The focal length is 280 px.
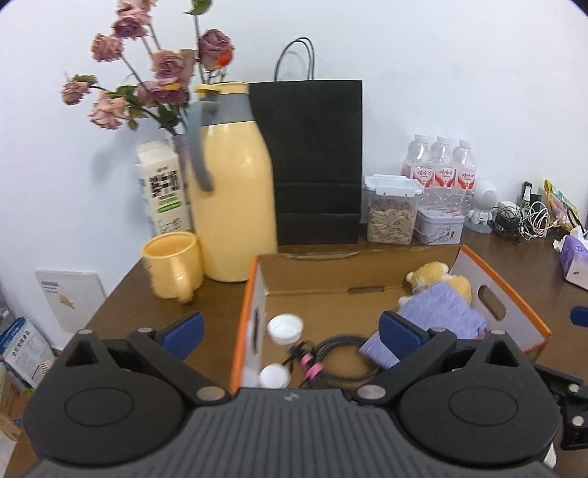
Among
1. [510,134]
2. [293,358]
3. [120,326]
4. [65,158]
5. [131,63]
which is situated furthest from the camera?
[65,158]

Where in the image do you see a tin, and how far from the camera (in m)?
(439,226), 0.525 m

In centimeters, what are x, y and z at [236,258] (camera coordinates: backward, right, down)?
(-42.6, -8.7, 1.9)

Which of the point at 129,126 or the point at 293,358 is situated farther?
the point at 129,126

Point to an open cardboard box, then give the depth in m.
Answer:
(330,272), 0.394 m

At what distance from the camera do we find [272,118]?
47.8 centimetres

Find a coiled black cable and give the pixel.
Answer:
(341, 359)

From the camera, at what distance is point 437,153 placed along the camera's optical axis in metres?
0.57

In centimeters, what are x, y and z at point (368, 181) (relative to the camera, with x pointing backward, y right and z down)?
(-53.8, 15.6, -13.3)

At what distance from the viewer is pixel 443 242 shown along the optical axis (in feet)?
1.78

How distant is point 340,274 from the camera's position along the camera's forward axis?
398 mm

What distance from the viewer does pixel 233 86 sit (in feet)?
1.13

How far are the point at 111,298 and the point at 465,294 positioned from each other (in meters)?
0.55

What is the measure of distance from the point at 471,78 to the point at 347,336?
26.99 inches

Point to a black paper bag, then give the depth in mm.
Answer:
(312, 161), 504 mm

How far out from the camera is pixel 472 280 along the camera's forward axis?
346mm

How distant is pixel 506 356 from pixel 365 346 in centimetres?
22.3

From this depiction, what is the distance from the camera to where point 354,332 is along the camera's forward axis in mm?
332

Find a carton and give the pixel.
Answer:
[159, 183]

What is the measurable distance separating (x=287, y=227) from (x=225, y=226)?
0.586 ft

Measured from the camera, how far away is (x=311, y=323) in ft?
1.15

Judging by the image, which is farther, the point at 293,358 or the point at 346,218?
the point at 346,218

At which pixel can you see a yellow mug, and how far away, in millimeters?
(172, 265), 366 millimeters
